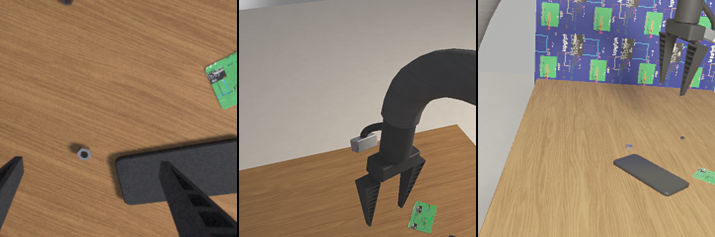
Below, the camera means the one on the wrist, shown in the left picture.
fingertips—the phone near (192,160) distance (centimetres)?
19.9 centimetres in a straight line.
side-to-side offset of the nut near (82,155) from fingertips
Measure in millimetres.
For the nut near (82,155): 13 millimetres left.
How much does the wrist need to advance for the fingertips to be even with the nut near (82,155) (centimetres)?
15.1 centimetres from the fingertips.
